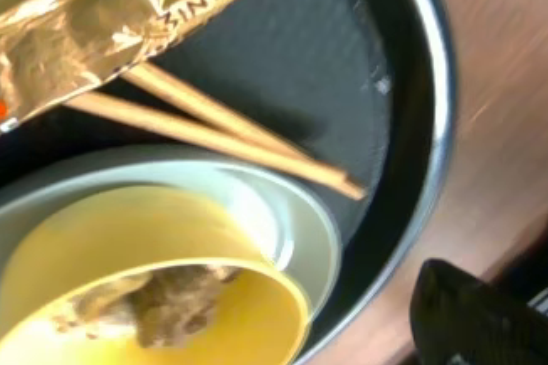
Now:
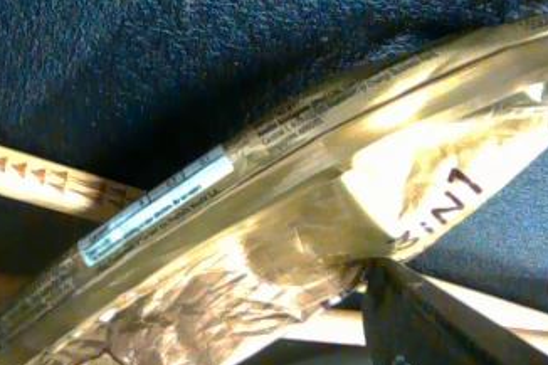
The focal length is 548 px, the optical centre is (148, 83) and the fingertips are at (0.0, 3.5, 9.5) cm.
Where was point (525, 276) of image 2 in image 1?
[271, 111]
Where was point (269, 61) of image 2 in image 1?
out of view
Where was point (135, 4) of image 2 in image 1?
out of view
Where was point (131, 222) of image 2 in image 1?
out of view
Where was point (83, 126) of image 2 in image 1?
out of view
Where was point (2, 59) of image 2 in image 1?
out of view
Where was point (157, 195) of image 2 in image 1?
out of view
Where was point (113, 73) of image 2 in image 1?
out of view
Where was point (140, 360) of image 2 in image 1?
out of view
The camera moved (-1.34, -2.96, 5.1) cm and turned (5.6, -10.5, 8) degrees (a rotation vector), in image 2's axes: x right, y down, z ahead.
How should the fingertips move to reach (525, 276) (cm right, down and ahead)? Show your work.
In image 1: (271, 111)
Lens distortion: small
Corrected for the turn = (271, 111) rotated by (-5.6, 10.5, -8) degrees = (391, 142)
Parallax in x = 391 - 525 = -134 px
Pixels from centre = 391 - 148 = 243 px
Depth = (focal length · move right - pixels from centre · move ahead) / parallax = (548 · (-1.34) - 243 · 5.1) / (-134) = (-734.32 - 1239.3) / (-134) = -1973.62 / (-134) = 14.7 cm
Right of the camera ≈ 10.3 cm
Down from the camera ≈ 5.2 cm
From the fingertips = (right, down, depth) - fingertips = (10.3, 5.2, 14.7) - (0.0, 3.5, 9.5) = (10.3, 1.7, 5.2) cm
Between the fingers? no
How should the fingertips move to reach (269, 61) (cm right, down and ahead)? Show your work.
In image 1: out of view, so can't triangulate
Depth by eye ≈ 9.7 cm
Right of the camera = (x - centre x) · depth / focal length = (269 - 148) · 9.7 / 548 = 2.1 cm
Down from the camera = (y - centre y) · depth / focal length = (61 - 83) · 9.7 / 548 = -0.4 cm
From the fingertips = (right, down, depth) - fingertips = (2.1, -0.4, 9.7) - (0.0, 3.5, 9.5) = (2.1, -3.9, 0.2) cm
Between the fingers? no
